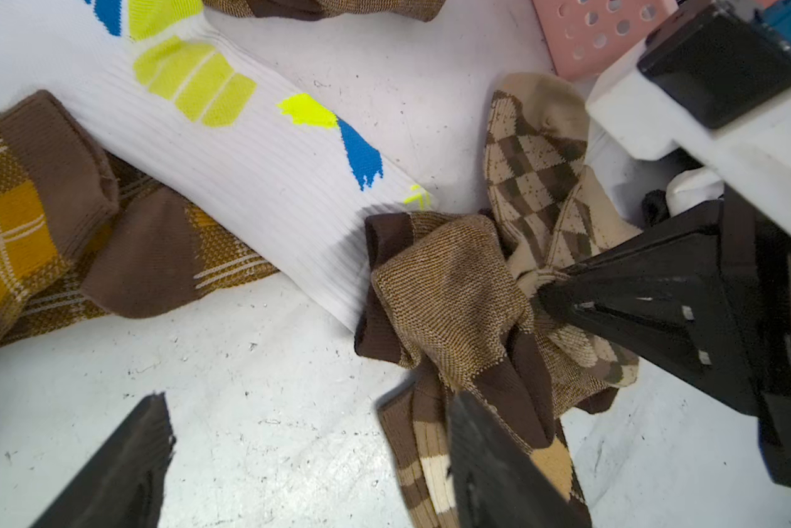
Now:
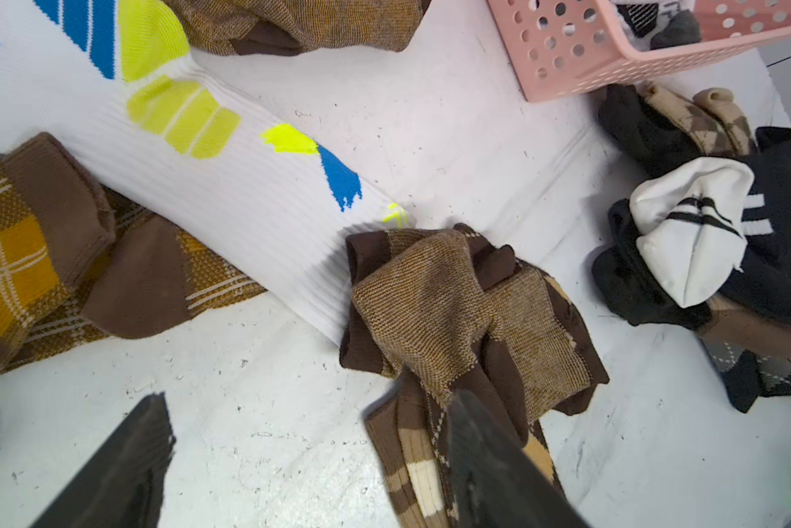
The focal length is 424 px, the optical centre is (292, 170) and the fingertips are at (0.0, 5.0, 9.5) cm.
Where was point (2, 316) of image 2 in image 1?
out of view
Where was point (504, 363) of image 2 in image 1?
[532, 357]
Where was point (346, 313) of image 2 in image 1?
[363, 298]
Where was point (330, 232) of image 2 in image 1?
[349, 212]
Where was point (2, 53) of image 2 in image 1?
out of view
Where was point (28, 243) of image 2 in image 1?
[24, 211]
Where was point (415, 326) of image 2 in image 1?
[440, 315]
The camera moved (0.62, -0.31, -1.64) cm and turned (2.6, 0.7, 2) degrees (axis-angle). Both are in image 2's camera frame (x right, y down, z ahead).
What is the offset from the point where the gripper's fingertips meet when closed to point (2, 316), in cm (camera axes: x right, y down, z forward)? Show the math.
In image 1: out of view, so can't triangulate
Estimated depth ~ 16.6 cm
Right of the camera ~ -11.4 cm
Down from the camera ~ 5.4 cm
From the fingertips = (right, down, depth) - fingertips = (-11.4, 5.4, 16.6) - (0.0, 5.0, 9.5) = (-11.4, 0.4, 7.1) cm
If I closed now, would that point be between the fingertips? no
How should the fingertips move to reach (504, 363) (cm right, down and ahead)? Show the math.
In image 1: (532, 357)
Lens distortion: small
Without the rotation = (532, 357) rotated by (-2.6, -0.7, -2) degrees = (537, 370)
Shift in x = 537 - 504 = 33 px
Pixels from centre = 537 - 292 = 245 px
Depth = (focal length * move right - pixels from centre * move ahead) / shift = (424 * 0.62 - 245 * (-1.64)) / 33 = (262.88 - (-401.8)) / 33 = 664.68 / 33 = 20.1 cm
Right of the camera ~ 10.0 cm
Down from the camera ~ 8.6 cm
From the fingertips = (right, down, depth) - fingertips = (10.0, 8.6, 20.1) - (0.0, 5.0, 9.5) = (10.0, 3.6, 10.6) cm
If I closed now, would that point be between the fingertips? no
